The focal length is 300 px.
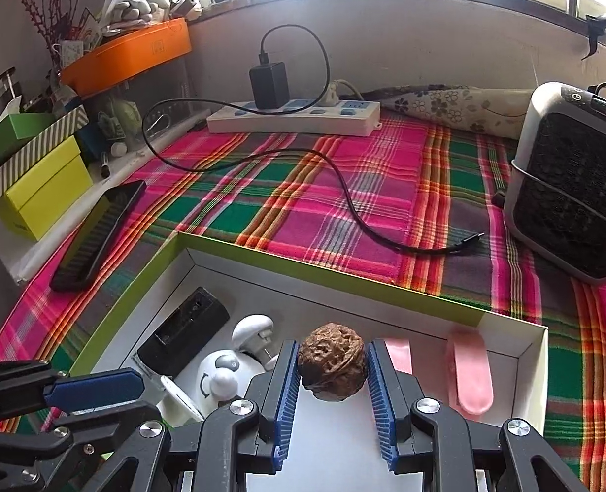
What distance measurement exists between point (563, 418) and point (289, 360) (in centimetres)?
16.2

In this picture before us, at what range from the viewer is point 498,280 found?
0.586 feet

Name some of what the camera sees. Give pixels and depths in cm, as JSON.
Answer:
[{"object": "shallow white box", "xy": [532, 351], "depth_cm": 11.8}, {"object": "white power strip", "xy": [293, 117], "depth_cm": 37.9}, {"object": "boxy grey heater", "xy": [584, 183], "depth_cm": 13.1}, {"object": "wrinkled brown walnut", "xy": [332, 368], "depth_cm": 9.7}]

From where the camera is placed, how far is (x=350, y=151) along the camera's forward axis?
0.327 metres

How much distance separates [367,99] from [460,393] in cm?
43.8

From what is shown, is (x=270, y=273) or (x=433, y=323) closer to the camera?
(x=433, y=323)

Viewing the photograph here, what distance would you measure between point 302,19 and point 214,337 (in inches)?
18.82

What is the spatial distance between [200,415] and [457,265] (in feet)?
0.614

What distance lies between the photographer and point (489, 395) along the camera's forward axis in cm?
10.5

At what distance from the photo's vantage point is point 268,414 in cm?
7.4

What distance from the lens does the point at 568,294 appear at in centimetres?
15.8

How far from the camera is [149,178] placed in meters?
0.370

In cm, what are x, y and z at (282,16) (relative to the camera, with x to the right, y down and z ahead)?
(-4.4, -38.4, 39.9)

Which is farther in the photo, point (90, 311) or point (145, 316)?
point (90, 311)

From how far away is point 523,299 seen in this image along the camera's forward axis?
0.165 meters

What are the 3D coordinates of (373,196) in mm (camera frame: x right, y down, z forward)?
(62, -45, 264)

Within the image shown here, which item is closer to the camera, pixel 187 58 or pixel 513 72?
pixel 513 72

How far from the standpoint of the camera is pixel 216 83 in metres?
0.528
